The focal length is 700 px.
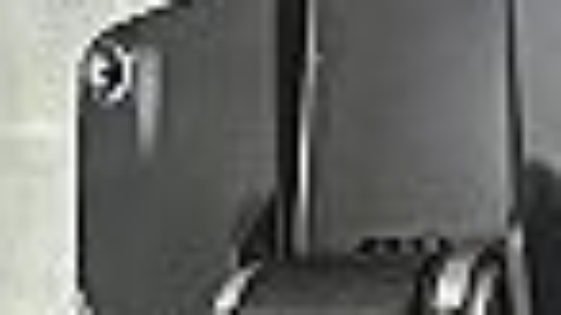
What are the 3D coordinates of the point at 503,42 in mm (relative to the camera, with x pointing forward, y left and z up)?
(477, -155, 81)

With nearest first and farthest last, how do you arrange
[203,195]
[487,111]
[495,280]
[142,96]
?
[495,280] → [487,111] → [203,195] → [142,96]

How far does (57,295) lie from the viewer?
110.7 cm

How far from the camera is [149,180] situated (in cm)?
61.3

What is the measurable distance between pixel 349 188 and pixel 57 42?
2.383 feet

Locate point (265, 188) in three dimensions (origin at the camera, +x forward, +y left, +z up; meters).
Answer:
(0.539, 0.011, -0.024)

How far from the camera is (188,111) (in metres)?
0.60

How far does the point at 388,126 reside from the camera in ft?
1.71

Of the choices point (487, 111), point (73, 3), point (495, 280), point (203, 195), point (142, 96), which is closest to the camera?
point (495, 280)

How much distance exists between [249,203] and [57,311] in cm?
67.8

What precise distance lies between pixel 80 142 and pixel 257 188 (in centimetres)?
21.0

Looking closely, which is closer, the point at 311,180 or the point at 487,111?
the point at 487,111

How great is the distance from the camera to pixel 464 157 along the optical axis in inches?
18.50

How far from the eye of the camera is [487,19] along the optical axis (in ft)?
1.61

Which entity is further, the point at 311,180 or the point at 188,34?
the point at 188,34

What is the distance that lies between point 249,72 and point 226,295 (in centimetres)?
20.2

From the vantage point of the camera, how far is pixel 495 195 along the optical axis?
446 millimetres

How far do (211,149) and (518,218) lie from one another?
26.6cm

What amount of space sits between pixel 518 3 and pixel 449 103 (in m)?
0.09

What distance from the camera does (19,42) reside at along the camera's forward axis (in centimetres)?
116.5

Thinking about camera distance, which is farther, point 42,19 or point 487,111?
point 42,19

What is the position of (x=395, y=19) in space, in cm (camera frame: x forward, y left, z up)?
(54.5, -9.0, 10.7)

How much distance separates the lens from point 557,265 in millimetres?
386
